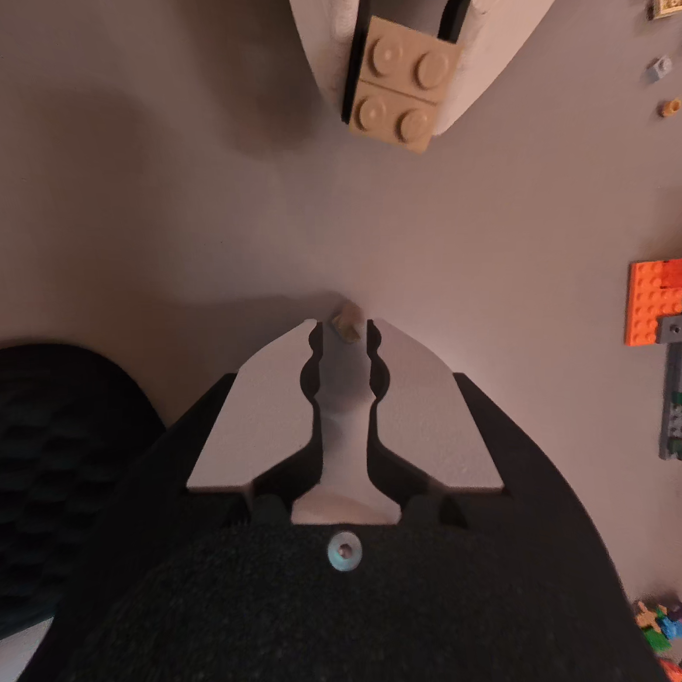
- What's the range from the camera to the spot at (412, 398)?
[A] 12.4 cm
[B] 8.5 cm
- B
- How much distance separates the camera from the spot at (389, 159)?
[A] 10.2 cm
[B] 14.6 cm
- B
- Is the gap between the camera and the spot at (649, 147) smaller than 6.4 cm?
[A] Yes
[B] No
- B
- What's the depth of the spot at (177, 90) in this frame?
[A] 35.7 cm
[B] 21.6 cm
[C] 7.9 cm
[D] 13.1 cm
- D
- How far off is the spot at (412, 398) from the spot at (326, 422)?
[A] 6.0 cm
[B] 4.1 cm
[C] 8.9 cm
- C
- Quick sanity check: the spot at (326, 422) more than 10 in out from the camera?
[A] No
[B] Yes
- A
